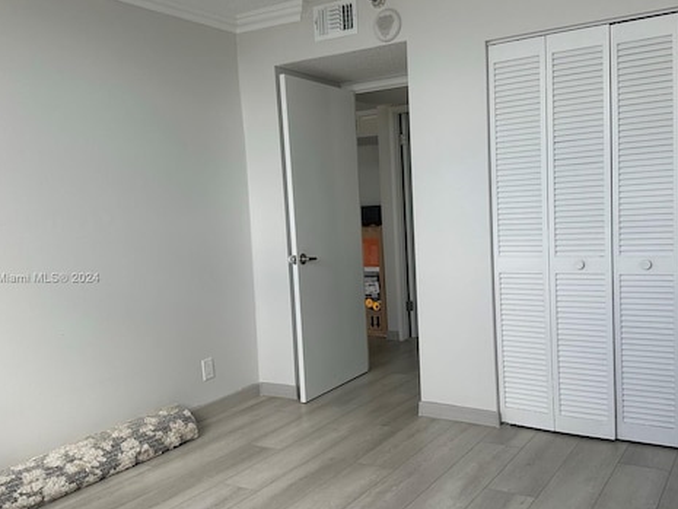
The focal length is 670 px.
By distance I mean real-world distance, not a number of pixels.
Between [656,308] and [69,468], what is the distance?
2.75 meters

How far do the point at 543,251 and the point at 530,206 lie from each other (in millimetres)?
235

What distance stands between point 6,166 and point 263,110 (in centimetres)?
163

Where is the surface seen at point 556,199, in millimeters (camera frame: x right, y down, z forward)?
(1062, -270, 3235)

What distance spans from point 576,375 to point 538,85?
144cm

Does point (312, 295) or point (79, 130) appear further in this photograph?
point (312, 295)

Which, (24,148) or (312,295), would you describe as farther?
(312,295)

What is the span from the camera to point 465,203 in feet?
11.4

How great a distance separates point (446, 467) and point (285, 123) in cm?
218

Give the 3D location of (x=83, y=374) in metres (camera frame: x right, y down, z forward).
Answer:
(-1.23, 0.58, 3.32)

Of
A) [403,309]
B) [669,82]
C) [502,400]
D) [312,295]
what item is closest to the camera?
[669,82]

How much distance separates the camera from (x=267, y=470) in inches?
124

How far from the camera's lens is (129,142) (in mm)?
3575

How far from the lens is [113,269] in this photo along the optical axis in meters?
3.48

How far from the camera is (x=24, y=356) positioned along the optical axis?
10.1ft

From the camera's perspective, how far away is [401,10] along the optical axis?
11.8 feet

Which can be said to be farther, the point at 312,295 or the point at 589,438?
the point at 312,295

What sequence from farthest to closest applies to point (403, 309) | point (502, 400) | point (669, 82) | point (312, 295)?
point (403, 309), point (312, 295), point (502, 400), point (669, 82)

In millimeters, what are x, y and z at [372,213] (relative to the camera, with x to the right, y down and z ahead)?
(319, -381, 6315)

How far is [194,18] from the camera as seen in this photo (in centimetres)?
397

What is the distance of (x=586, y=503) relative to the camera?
8.40 feet

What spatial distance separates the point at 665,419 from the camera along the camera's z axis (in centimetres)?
302

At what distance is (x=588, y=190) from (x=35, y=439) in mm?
2815
